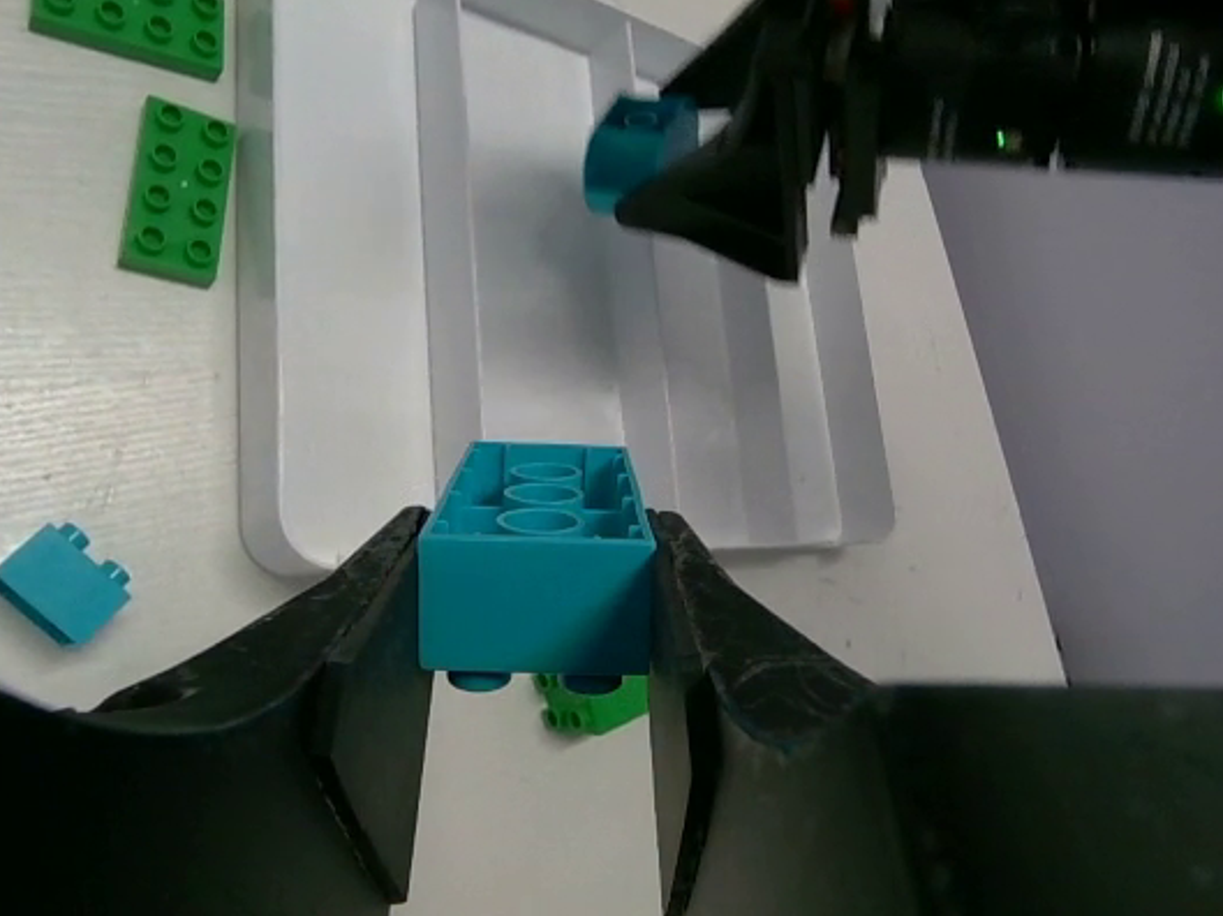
[INFO] camera depth of the green lego @ x=109, y=5: 0.317 meters.
[INFO] the cyan lego @ x=68, y=593 end-to-end length: 0.031 meters.
